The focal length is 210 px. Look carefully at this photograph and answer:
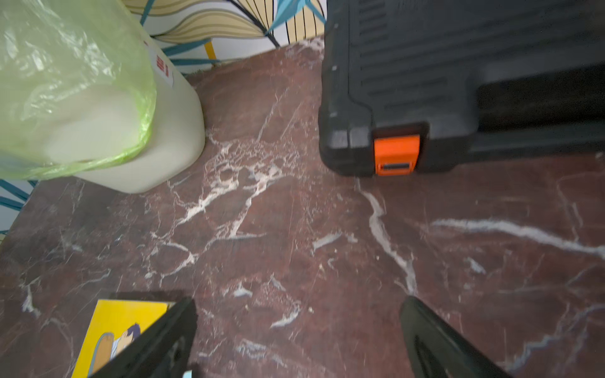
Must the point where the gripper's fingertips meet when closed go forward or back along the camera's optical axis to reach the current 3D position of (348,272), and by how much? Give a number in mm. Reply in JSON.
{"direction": "forward", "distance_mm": 123}

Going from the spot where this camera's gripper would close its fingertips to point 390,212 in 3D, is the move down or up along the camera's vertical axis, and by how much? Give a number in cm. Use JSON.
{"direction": "up", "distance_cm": 2.4}

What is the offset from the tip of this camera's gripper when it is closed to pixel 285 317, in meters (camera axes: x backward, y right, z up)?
(-0.127, -0.013, -0.078)

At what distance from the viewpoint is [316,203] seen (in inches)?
10.22

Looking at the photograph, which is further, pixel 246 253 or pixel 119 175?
pixel 119 175

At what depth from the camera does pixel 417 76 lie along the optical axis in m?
0.187

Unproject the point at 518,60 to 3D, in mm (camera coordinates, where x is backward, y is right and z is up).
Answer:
(-163, 170, 89)

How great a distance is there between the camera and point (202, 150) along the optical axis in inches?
14.43

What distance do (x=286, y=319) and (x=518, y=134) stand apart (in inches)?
10.06

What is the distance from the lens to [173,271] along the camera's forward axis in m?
0.292

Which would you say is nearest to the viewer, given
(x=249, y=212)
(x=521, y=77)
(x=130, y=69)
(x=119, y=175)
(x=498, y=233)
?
(x=521, y=77)

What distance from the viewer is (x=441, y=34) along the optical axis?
0.645 feet

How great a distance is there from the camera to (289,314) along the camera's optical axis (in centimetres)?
22.2

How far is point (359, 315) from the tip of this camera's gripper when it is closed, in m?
0.137

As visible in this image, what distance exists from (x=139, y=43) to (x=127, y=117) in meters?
0.082

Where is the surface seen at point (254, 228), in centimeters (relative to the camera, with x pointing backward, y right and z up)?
(-27.5, -5.5, -5.2)

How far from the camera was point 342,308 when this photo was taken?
208mm

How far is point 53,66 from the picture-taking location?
182mm

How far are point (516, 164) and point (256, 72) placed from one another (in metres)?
0.394

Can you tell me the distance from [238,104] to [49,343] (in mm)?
448

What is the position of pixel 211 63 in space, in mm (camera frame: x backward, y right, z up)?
(-491, -198, 263)

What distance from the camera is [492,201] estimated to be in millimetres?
200

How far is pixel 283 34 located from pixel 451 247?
43.7cm

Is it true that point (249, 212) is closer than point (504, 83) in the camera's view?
No

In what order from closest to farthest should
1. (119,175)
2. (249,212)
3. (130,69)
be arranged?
(130,69)
(249,212)
(119,175)

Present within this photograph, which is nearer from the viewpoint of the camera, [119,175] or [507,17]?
[507,17]

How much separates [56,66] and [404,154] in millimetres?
311
